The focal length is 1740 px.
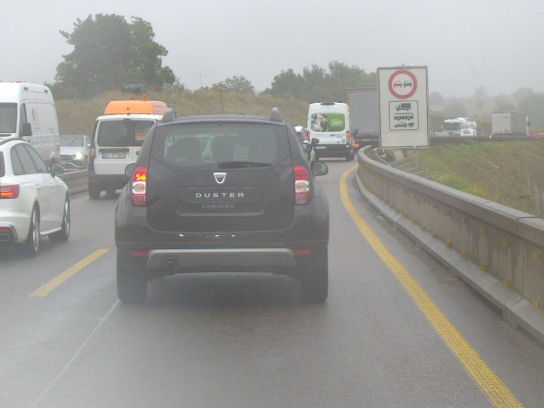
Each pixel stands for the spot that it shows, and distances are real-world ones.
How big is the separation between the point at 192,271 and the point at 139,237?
1.68 ft

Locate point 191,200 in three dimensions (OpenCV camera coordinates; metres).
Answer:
(-0.64, -0.02, 13.96)

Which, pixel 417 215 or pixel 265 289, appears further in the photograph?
pixel 417 215

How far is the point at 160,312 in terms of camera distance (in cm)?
1406

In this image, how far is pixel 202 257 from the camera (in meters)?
14.0

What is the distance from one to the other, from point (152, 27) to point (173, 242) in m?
1.73

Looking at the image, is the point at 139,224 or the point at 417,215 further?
the point at 417,215

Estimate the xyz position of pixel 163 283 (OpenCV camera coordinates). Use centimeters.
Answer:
(-88, 64, 1407)

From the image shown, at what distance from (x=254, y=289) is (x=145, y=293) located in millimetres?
882

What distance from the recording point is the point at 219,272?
554 inches

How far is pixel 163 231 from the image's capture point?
46.3ft

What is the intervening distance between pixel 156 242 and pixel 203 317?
2.35ft

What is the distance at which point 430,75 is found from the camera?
4284cm

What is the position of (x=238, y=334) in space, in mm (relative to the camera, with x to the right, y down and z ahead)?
(-267, 1039, 13993)

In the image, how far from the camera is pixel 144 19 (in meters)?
13.9

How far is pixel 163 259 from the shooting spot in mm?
14027

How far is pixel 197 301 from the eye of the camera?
14.1 m

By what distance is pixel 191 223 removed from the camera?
14.0 meters

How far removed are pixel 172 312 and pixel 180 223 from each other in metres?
0.72

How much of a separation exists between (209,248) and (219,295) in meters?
0.39
